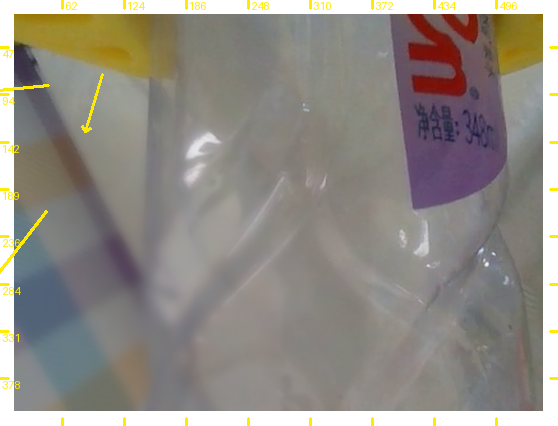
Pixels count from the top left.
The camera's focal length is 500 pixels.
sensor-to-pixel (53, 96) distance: 74.8 centimetres.
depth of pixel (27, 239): 75.4 centimetres.
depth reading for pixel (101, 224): 84.3 centimetres.
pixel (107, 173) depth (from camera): 74.1 centimetres.
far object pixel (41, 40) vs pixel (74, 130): Pixel (74, 130).
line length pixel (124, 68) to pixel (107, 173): 68.9 centimetres.
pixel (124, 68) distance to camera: 8.8 centimetres.
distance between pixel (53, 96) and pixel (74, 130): 5.5 centimetres.
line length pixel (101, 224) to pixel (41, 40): 80.8 centimetres.
